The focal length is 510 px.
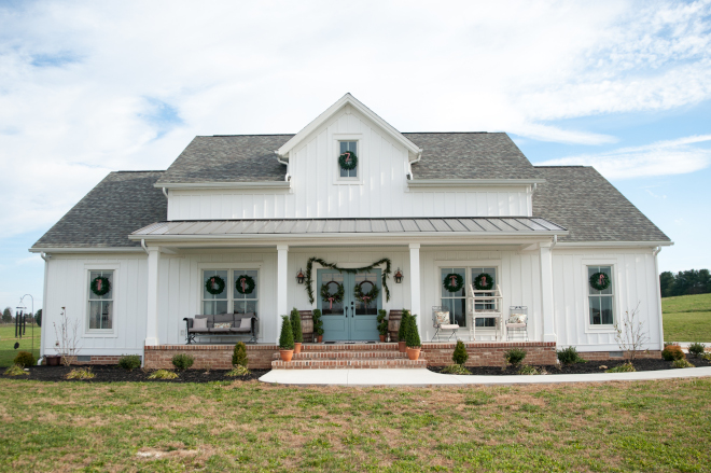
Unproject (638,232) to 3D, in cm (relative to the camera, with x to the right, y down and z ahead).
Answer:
(811, -12, 1477)

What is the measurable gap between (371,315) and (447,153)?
600cm

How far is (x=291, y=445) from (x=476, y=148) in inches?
524

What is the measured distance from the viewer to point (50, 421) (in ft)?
23.1

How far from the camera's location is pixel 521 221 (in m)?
14.3

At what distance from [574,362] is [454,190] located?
5663mm

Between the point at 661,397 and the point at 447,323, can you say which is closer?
the point at 661,397

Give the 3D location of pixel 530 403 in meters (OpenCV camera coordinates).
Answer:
(2.72, 2.59, 7.99)

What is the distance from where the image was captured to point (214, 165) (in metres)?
15.9

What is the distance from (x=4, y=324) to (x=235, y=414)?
4409 centimetres

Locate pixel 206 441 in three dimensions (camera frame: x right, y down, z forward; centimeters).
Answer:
(-181, 248, 624)

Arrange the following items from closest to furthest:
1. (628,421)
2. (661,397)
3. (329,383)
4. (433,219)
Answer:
(628,421) → (661,397) → (329,383) → (433,219)

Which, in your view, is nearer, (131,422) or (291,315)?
(131,422)

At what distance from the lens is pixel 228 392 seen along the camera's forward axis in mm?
9195

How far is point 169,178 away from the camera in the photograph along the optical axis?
49.4 ft

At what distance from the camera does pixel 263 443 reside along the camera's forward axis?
242 inches

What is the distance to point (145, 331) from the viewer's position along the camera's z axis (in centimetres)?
1425

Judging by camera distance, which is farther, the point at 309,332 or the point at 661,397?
the point at 309,332

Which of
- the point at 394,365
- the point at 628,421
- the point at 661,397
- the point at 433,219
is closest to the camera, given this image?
the point at 628,421

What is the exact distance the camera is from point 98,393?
9148 mm

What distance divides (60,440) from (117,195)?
39.7 ft

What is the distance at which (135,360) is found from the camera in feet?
41.0

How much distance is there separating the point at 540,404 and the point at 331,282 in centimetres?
780
